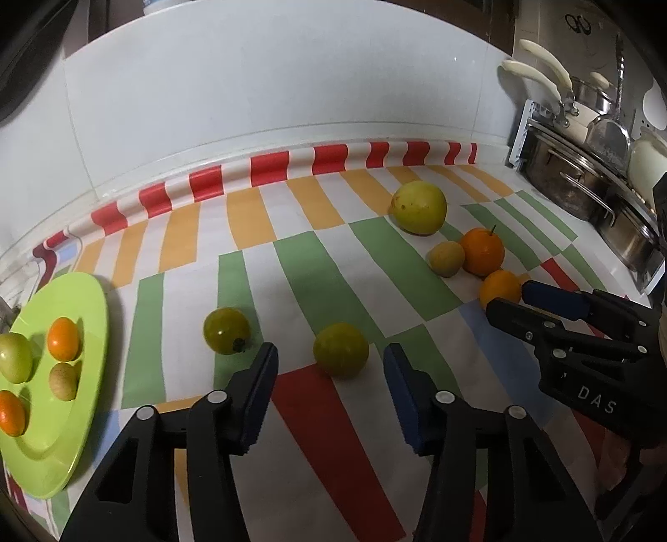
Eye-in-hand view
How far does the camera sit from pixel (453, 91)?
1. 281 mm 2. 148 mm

1.

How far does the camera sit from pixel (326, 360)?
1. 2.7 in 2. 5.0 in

2.

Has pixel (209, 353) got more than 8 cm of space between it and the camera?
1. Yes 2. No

1.

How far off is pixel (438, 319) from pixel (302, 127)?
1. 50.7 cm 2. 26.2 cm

2.

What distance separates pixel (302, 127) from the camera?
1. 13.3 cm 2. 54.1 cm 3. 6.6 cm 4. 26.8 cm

4.

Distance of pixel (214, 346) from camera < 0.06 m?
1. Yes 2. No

2.

